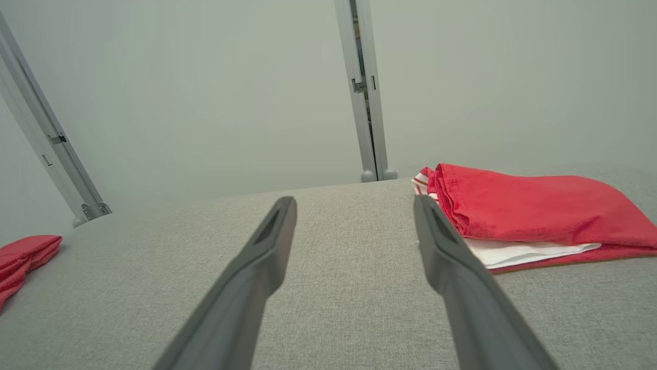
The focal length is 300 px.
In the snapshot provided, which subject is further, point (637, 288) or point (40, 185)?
point (40, 185)

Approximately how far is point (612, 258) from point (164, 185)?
114.2cm

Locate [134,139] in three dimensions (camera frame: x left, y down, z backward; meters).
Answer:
(0.626, -0.148, -0.979)

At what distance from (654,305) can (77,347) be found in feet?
1.761

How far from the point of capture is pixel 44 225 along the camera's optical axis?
90.1cm

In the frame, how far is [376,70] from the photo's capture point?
0.759 m

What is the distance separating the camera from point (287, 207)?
0.103m

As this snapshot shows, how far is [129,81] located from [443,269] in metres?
1.071

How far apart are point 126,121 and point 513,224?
108.5cm

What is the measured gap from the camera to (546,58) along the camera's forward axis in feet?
2.209

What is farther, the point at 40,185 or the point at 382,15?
the point at 40,185

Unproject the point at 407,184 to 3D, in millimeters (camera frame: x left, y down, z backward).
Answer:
(-133, -1, -493)

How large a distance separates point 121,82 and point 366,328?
100.8cm

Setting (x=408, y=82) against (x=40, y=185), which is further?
(x=40, y=185)

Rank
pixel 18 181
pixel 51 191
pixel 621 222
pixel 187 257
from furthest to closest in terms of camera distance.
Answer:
pixel 51 191
pixel 18 181
pixel 187 257
pixel 621 222

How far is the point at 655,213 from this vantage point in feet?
1.014

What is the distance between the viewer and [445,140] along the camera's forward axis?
80.6 cm

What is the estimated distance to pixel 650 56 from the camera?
2.052ft

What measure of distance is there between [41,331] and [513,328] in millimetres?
485

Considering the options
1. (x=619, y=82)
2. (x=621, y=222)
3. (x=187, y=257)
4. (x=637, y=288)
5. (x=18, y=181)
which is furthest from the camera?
(x=18, y=181)

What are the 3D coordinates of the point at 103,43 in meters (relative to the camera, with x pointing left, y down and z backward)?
(0.639, -0.404, -0.850)

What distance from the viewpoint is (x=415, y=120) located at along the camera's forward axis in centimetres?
79.7

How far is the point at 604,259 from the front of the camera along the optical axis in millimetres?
264
